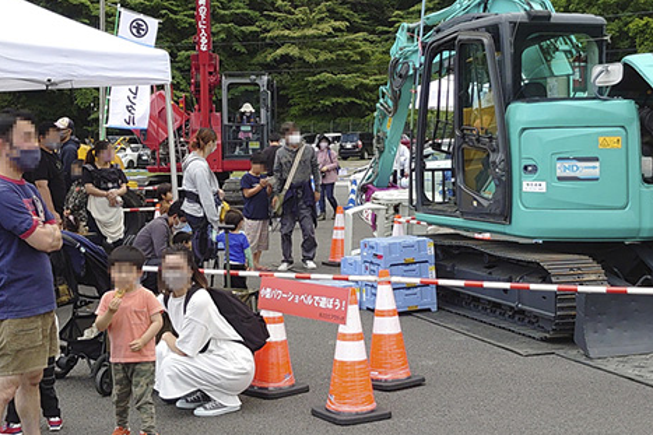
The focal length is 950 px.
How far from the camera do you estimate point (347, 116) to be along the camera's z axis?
49.1 metres

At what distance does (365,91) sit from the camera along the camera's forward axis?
48.6 metres

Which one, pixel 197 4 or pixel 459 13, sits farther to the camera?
pixel 197 4

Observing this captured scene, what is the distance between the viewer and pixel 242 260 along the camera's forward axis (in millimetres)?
9381

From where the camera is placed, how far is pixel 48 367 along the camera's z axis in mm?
5795

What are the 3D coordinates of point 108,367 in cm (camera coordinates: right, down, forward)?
(-161, 110, 709)

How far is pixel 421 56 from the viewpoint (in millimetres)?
10348

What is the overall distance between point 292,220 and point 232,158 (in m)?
11.9

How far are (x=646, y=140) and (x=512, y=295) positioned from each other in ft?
6.48

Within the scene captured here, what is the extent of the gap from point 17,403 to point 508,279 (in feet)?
17.6

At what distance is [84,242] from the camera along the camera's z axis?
301 inches

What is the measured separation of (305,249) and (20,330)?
315 inches

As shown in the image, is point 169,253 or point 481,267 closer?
point 169,253

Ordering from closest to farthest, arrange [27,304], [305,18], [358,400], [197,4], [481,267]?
1. [27,304]
2. [358,400]
3. [481,267]
4. [197,4]
5. [305,18]

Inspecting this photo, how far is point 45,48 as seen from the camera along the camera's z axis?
30.6 ft

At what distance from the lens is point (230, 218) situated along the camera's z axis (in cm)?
865

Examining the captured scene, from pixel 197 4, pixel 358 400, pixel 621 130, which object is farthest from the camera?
pixel 197 4

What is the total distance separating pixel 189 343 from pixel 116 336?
33.8 inches

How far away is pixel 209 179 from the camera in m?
10.2

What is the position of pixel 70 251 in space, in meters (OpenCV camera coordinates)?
(-2.03, 0.26, 7.60)

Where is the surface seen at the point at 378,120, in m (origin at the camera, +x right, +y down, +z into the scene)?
(0.74, -1.38, 13.48)

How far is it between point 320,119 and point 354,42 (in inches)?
171

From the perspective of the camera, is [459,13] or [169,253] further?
[459,13]
